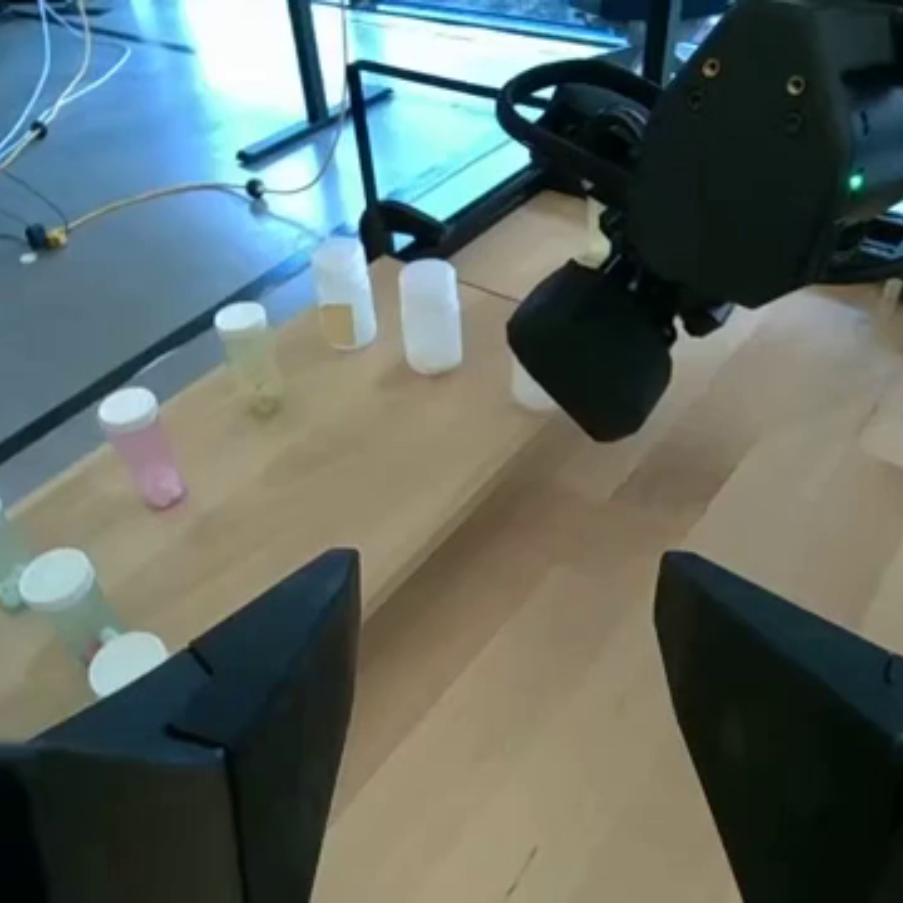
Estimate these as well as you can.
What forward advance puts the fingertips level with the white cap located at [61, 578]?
17.7 cm
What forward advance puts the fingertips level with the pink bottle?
26.8 cm
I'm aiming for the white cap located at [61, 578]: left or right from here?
Left
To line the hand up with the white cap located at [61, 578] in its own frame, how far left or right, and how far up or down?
15.3 cm left; 9.3 cm down
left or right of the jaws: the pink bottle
Left
